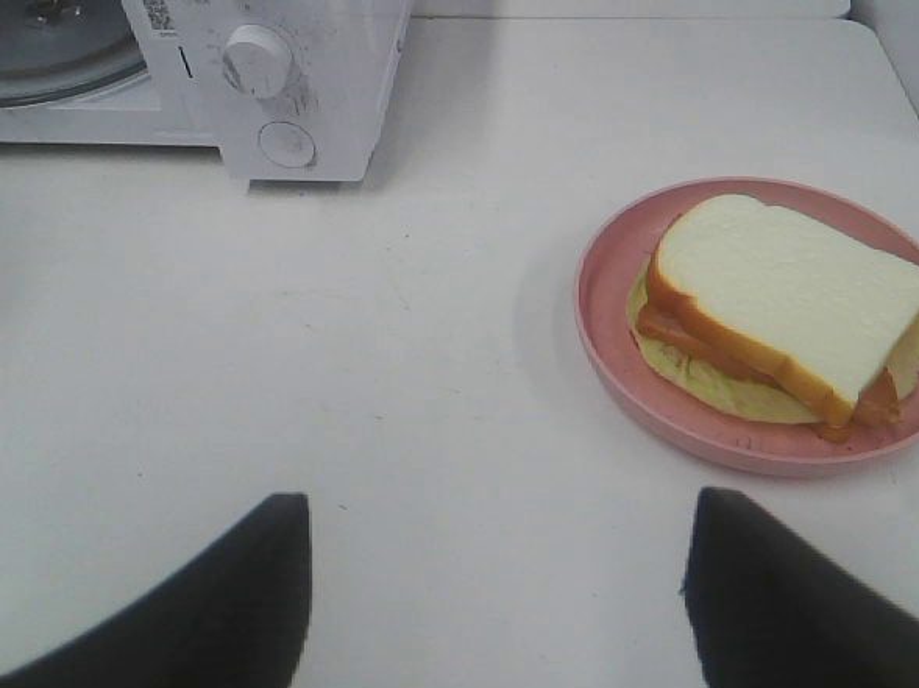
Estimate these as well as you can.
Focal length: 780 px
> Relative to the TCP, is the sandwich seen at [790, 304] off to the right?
yes
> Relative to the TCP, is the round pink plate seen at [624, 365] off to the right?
yes
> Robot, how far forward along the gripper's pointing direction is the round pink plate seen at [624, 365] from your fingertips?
Still 0.289 metres.
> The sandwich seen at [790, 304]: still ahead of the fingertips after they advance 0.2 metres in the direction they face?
yes
